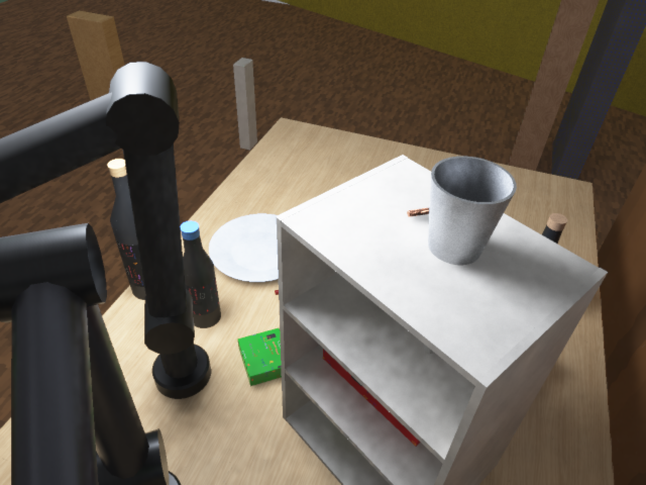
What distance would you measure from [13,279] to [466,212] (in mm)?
382

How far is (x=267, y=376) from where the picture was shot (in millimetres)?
888

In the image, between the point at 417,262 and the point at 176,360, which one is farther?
the point at 176,360

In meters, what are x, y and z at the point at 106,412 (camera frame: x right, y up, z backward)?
(-0.224, -0.176, -0.525)

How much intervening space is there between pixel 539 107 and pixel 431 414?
2235 millimetres

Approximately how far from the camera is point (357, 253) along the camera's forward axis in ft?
1.718

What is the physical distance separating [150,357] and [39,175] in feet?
1.627

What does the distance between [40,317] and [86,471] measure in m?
0.119

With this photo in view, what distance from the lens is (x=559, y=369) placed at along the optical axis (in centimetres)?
93.9

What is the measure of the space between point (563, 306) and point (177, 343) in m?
0.549

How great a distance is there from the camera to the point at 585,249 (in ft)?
3.921

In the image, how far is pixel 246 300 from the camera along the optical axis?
3.405 ft

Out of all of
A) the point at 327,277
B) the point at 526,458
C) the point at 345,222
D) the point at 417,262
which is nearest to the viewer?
the point at 417,262

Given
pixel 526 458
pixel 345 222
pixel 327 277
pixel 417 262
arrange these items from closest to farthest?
pixel 417 262 → pixel 345 222 → pixel 327 277 → pixel 526 458

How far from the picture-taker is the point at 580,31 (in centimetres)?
215.7

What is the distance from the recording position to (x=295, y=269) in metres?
0.627

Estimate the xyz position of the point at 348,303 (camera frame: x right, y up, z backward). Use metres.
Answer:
(0.033, -0.079, -0.658)

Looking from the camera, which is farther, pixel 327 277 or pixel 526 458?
pixel 526 458

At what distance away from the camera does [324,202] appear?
1.922 feet

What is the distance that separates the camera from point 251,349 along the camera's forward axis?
0.912m

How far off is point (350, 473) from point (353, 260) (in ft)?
1.384

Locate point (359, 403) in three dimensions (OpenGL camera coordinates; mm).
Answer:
(51, -224, -706)
